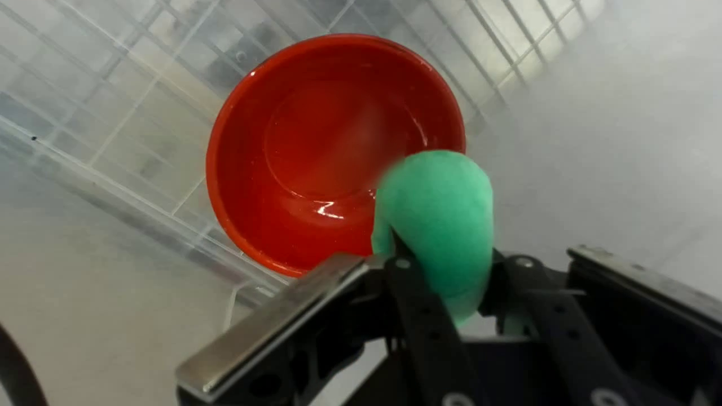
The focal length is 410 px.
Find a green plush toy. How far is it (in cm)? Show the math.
Pixel: (435, 196)
Opposite edges: (374, 228), (492, 241)
Size in the image = sqrt((492 - 374)**2 + (241 - 228)**2) = 119 px
Physical size ~ 4.2 cm
Depth = focal length * physical size / size in the image = 410 * 4.2 / 119 = 14.5 cm
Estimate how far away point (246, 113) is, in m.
0.241
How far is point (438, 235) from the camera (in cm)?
13.7
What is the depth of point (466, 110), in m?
0.310
